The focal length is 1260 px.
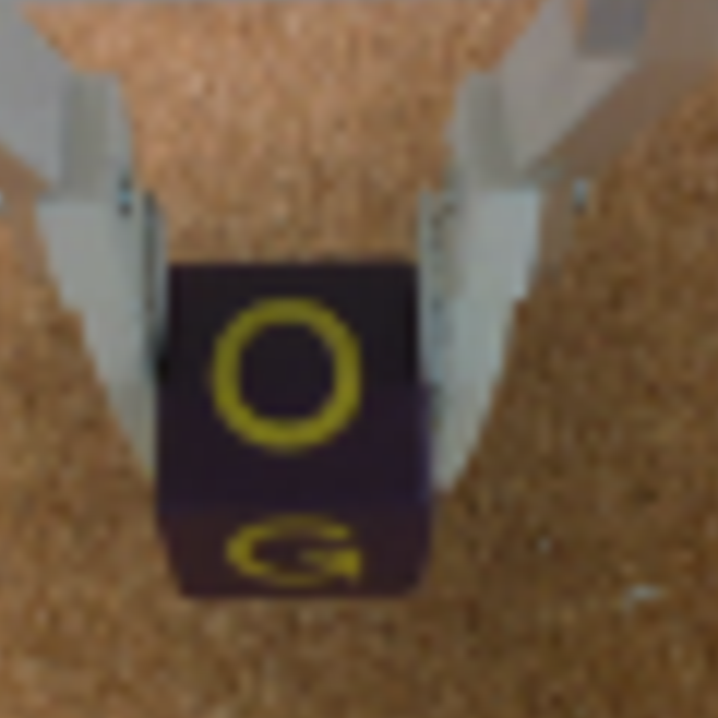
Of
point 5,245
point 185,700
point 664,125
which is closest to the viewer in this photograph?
point 185,700

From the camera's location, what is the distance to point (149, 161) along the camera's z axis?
0.26 m

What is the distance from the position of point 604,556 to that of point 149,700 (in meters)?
0.08

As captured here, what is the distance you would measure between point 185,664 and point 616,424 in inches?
3.59

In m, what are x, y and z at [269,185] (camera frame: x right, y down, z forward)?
(-0.018, -0.035, 0.256)

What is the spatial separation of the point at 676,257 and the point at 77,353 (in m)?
0.12

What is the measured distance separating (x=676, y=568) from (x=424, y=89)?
0.11 meters

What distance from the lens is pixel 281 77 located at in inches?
10.60

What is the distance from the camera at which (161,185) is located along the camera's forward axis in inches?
10.00

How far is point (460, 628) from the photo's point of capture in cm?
21.7

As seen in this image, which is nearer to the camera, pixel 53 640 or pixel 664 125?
pixel 53 640

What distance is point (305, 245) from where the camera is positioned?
251 millimetres

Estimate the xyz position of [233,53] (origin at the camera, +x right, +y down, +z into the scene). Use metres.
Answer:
(-0.027, -0.065, 0.271)

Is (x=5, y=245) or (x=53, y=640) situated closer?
(x=53, y=640)

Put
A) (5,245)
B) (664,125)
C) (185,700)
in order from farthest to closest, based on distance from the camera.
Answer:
1. (664,125)
2. (5,245)
3. (185,700)

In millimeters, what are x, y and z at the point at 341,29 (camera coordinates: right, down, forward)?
(-4, -72, 276)

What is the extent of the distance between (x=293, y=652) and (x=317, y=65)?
5.01 inches

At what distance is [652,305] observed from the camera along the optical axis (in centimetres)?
25.1

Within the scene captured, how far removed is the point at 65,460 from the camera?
0.22 meters

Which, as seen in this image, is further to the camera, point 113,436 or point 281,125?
point 281,125

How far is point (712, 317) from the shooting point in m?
0.25

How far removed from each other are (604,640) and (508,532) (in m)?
0.03

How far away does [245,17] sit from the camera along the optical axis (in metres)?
0.28
